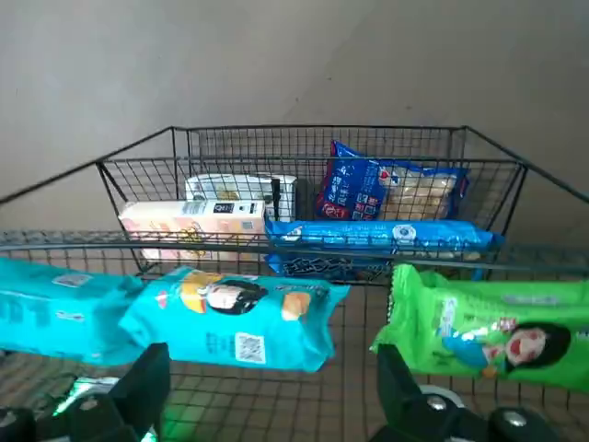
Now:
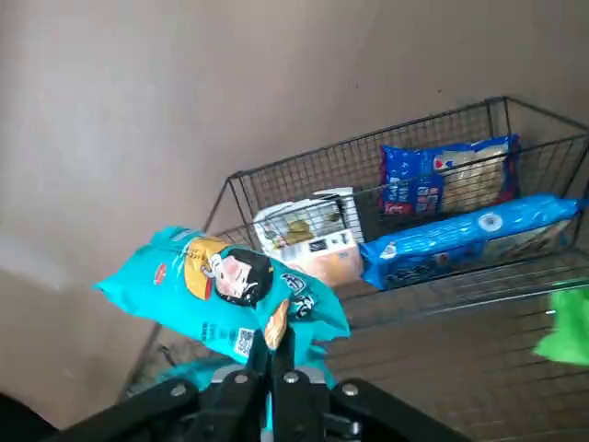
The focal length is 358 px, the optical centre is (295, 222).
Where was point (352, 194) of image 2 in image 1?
[292, 183]
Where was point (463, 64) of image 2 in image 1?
[437, 87]
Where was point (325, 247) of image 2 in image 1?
[230, 211]
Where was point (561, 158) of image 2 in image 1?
[508, 210]
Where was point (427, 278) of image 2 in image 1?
[329, 279]
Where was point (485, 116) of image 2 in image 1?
[445, 144]
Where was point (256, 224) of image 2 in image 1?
[188, 183]
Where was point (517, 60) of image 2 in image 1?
[489, 99]
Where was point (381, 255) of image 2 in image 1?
[284, 235]
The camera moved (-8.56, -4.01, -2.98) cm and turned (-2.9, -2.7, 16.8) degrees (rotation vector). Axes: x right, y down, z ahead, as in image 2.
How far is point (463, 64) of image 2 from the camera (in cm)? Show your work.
Same point in image 1: (437, 87)
Lens distortion: small
Corrected for the turn = (437, 87) rotated by (2.9, 2.7, -16.8) degrees = (410, 24)
Shift in x = 410 - 463 = -53 px
Pixels from centre = 410 - 295 = 115 px
Depth = (focal length * move right - pixels from centre * move ahead) / shift = (358 * (-8.56) - 115 * (-2.98)) / (-53) = (-3064.48 - (-342.7)) / (-53) = -2721.78 / (-53) = 51.4 cm
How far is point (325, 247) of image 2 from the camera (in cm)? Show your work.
Same point in image 1: (230, 211)
Lens distortion: small
Corrected for the turn = (230, 211) rotated by (2.9, 2.7, -16.8) degrees = (244, 210)
Shift in x = 244 - 325 = -81 px
Pixels from centre = 244 - 295 = -51 px
Depth = (focal length * move right - pixels from centre * move ahead) / shift = (358 * (-8.56) - (-51) * (-2.98)) / (-81) = (-3064.48 - 151.98) / (-81) = -3216.46 / (-81) = 39.7 cm
